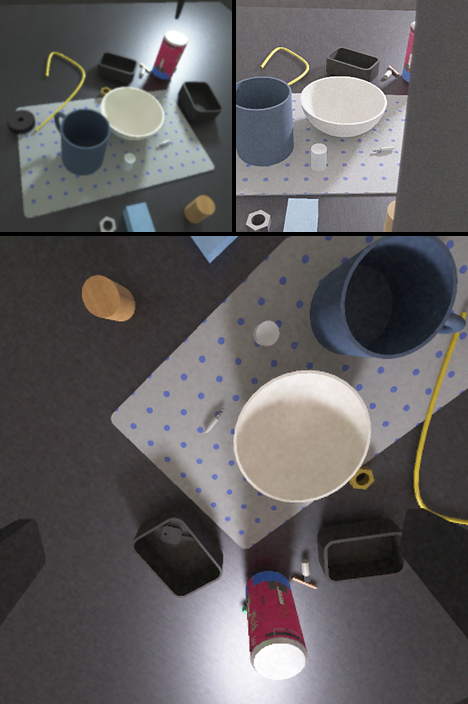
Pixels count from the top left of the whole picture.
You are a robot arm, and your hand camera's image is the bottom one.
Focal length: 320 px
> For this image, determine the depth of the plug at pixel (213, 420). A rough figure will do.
Around 38 cm.
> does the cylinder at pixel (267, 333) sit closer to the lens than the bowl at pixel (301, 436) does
Yes.
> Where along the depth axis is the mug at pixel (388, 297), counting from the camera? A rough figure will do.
Around 34 cm.
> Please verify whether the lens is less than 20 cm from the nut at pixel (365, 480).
No.
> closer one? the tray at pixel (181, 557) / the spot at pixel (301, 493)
The spot at pixel (301, 493).
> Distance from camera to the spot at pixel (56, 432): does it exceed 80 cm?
No.
